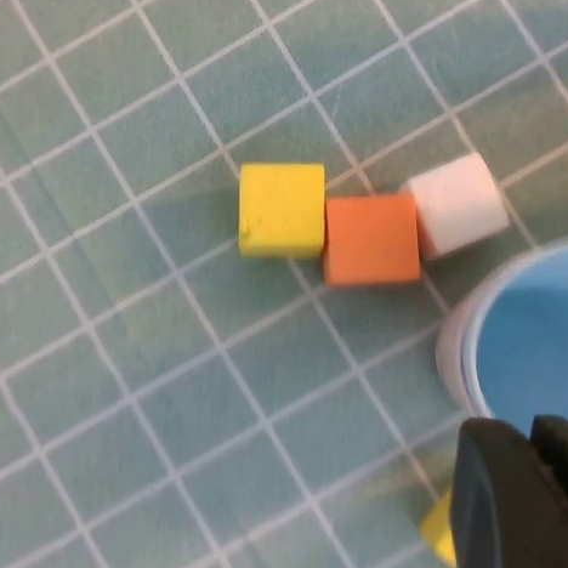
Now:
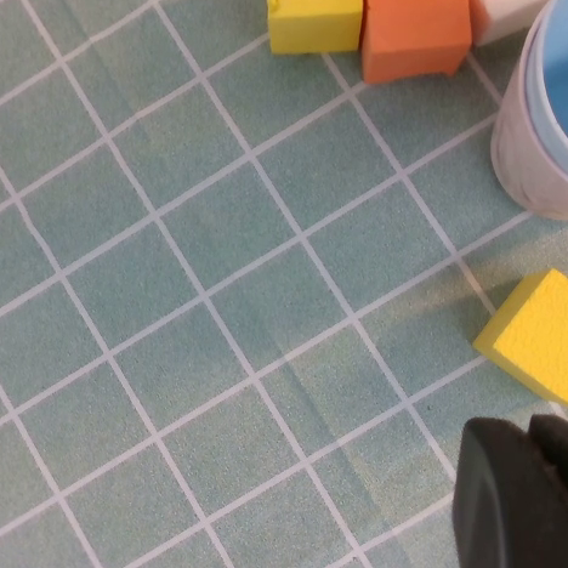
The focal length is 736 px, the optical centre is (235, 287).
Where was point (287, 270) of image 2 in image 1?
[251, 455]
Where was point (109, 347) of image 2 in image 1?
[84, 522]
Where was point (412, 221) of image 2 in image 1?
[364, 414]
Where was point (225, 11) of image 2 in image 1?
[200, 210]
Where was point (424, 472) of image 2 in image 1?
out of view
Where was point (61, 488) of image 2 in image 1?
out of view
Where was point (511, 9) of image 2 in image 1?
[455, 246]
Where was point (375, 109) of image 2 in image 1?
[333, 309]
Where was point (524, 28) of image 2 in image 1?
[465, 245]
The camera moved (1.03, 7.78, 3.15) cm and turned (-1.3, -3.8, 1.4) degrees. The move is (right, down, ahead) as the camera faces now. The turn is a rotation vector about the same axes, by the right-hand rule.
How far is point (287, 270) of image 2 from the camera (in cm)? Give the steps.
Same point in image 1: (251, 455)
Lens distortion: small
Without the rotation = (251, 455) rotated by (1.3, 3.8, -1.4) degrees = (304, 437)
Shift in y = 437 − 270 = 167 px
Pixels from centre = 437 − 287 = 150 px
Depth = (focal length × move down − pixels from centre × move ahead) / shift = (736 × 7.78 − 150 × 3.15) / 167 = (5726.08 − 472.5) / 167 = 5253.58 / 167 = 31.5 cm
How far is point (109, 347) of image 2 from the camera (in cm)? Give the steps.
Same point in image 1: (84, 522)
Lens distortion: small
Without the rotation = (84, 522) rotated by (1.3, 3.8, -1.4) degrees = (141, 504)
Shift in y = 504 − 347 = 157 px
Pixels from centre = 504 − 287 = 217 px
Depth = (focal length × move down − pixels from centre × move ahead) / shift = (736 × 7.78 − 217 × 3.15) / 157 = (5726.08 − 683.55) / 157 = 5042.53 / 157 = 32.1 cm
